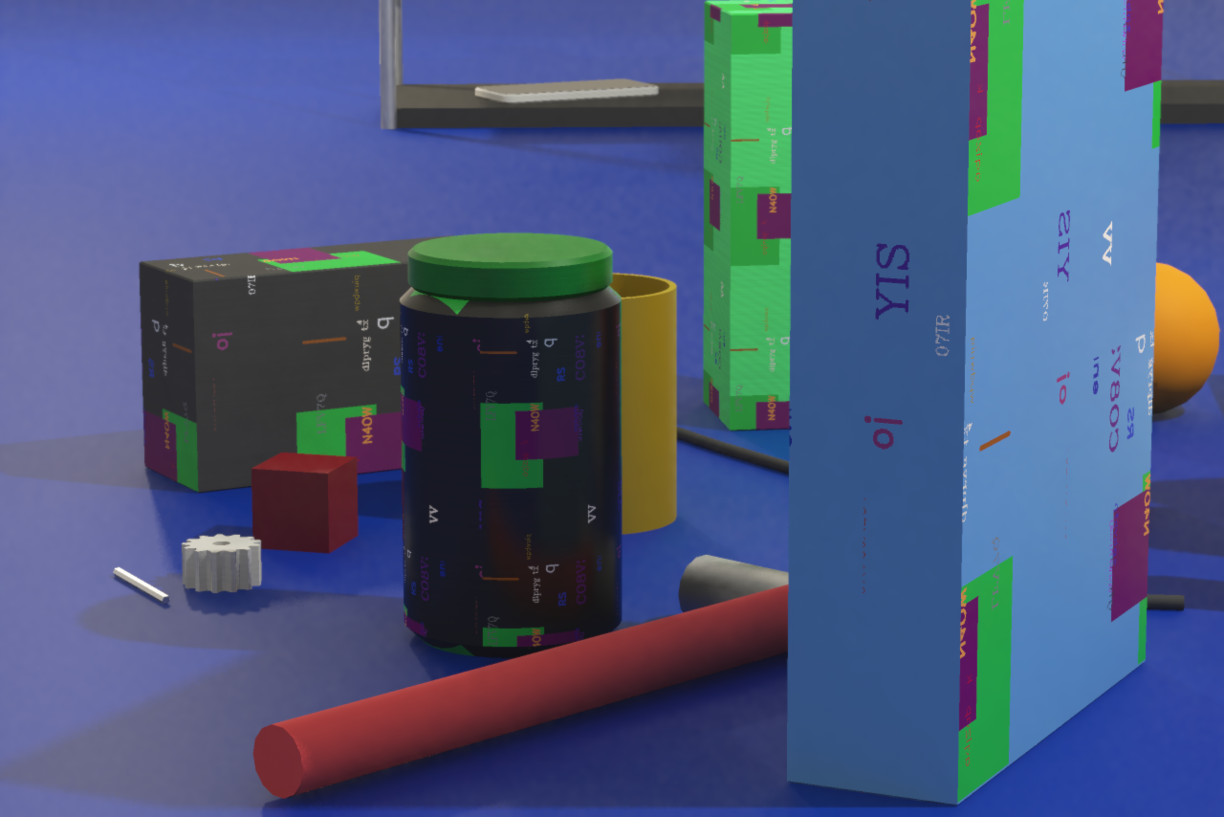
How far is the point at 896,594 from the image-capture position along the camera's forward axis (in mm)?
1180

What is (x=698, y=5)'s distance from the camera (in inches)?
165.26

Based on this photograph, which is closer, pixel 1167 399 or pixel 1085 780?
pixel 1085 780

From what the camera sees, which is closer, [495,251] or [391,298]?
[495,251]

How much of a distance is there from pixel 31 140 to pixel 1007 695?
1863 millimetres

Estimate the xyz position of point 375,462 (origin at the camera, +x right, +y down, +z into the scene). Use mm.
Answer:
(-111, 25, 1690)

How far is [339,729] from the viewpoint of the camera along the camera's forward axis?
119.7 cm

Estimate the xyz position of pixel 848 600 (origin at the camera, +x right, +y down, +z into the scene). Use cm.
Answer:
(7.8, 6.3, 118.8)

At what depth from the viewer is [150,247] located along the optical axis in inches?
93.70

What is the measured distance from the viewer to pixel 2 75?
3.45 m

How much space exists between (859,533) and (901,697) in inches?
2.21

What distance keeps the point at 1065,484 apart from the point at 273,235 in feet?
4.08

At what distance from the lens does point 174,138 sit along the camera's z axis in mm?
2961

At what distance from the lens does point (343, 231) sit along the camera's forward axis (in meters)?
2.44

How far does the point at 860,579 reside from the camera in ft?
3.89

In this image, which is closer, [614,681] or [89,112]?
[614,681]

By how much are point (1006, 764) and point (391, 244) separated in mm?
599
